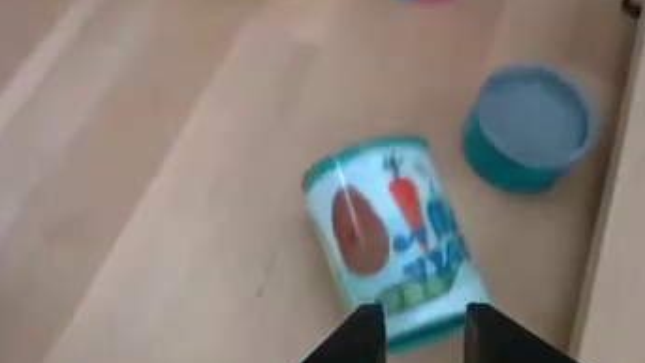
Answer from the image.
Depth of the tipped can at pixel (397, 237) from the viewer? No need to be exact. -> approximately 25 cm
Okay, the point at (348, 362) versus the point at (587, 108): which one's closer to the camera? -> the point at (348, 362)
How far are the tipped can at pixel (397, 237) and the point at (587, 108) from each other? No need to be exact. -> approximately 15 cm
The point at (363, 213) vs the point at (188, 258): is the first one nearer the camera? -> yes
